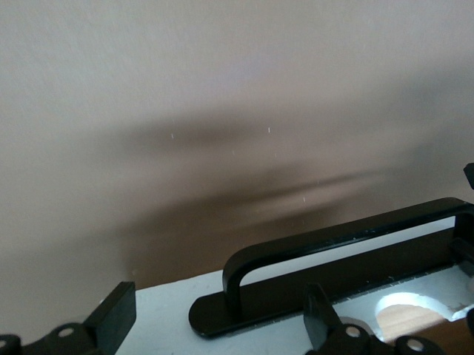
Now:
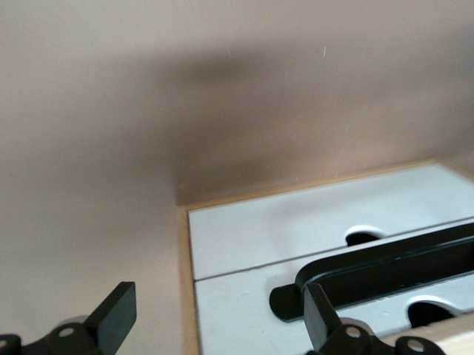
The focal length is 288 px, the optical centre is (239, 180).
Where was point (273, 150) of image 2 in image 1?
[229, 228]
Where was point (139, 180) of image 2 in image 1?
[86, 270]
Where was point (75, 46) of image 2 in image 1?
[13, 142]
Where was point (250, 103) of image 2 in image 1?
[199, 184]
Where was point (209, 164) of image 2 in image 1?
[162, 247]
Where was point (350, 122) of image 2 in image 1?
[306, 194]
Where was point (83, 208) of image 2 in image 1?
[22, 305]
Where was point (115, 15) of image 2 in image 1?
[54, 112]
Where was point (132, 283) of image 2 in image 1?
on the gripper
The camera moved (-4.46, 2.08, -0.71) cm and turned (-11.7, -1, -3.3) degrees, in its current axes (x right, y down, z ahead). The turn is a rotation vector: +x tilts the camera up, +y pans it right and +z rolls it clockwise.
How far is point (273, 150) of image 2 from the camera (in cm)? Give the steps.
Match in image 1: (229, 228)
Lens distortion: small
Corrected for the turn = (229, 228) rotated by (11.7, 1, 3.3) degrees = (233, 168)
Disparity in x = 233 - 273 = -40 px
Pixels from centre = 233 - 239 = -6 px
Depth = (focal length × move right - pixels from centre × move ahead) / disparity = (288 × (-4.46) - (-6) × (-0.71)) / (-40) = (-1284.48 - 4.26) / (-40) = -1288.74 / (-40) = 32.2 cm
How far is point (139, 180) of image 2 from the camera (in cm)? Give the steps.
Match in image 1: (86, 270)
Lens distortion: small
Corrected for the turn = (86, 270) rotated by (11.7, 1, 3.3) degrees = (95, 200)
Disparity in x = 95 - 139 = -44 px
Pixels from centre = 95 - 239 = -144 px
Depth = (focal length × move right - pixels from centre × move ahead) / disparity = (288 × (-4.46) - (-144) × (-0.71)) / (-44) = (-1284.48 - 102.24) / (-44) = -1386.72 / (-44) = 31.5 cm
